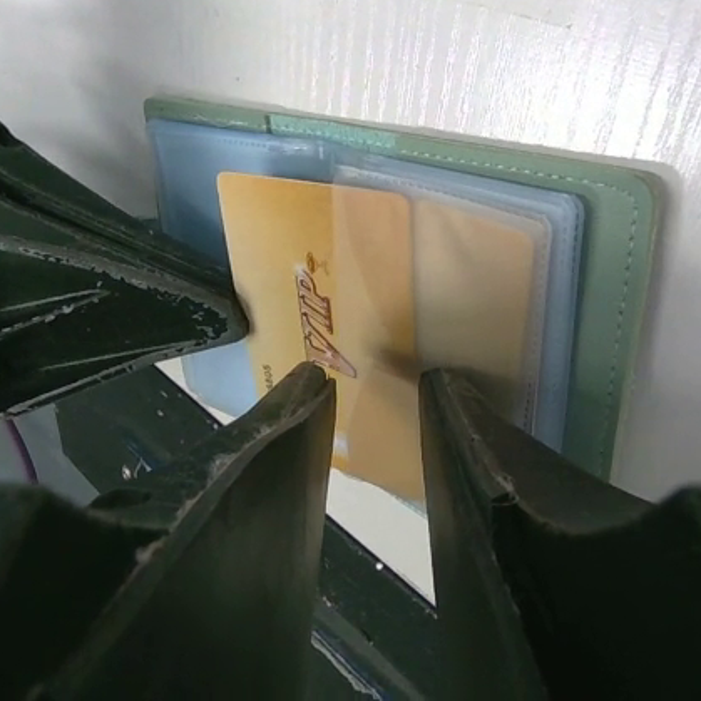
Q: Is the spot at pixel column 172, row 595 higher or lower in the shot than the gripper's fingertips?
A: Lower.
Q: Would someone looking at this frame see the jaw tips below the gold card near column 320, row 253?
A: Yes.
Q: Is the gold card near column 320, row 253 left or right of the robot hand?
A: Left.
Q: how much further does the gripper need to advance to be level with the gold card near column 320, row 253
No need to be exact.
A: 3 cm.
